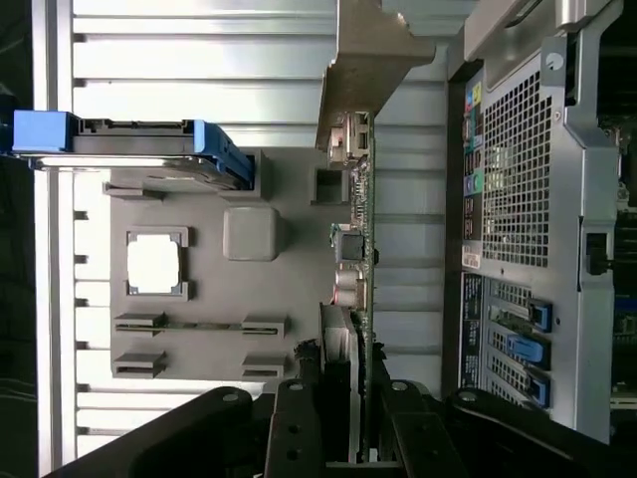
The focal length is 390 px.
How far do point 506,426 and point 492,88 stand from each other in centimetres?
26.0

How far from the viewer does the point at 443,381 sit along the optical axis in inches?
13.62

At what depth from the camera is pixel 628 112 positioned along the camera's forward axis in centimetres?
32.7

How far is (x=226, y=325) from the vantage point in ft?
1.12

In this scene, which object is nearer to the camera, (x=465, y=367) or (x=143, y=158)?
(x=143, y=158)

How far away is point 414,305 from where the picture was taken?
354mm

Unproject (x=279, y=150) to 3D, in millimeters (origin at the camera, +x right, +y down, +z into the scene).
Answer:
(-34, -83, 349)

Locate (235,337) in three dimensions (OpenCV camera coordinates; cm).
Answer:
(-7.3, 8.3, 35.1)

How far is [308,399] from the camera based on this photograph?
0.327 ft

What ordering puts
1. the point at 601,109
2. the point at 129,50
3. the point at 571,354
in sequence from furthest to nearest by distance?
the point at 129,50 → the point at 601,109 → the point at 571,354

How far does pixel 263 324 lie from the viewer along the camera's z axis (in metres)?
0.33

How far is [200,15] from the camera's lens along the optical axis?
13.79 inches

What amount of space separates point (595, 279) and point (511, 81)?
14.1cm

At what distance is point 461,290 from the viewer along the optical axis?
13.29 inches

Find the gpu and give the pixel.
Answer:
(364, 229)

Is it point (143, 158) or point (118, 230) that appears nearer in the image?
point (143, 158)

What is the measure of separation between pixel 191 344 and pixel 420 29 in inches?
13.67

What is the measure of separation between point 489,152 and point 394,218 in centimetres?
9.8
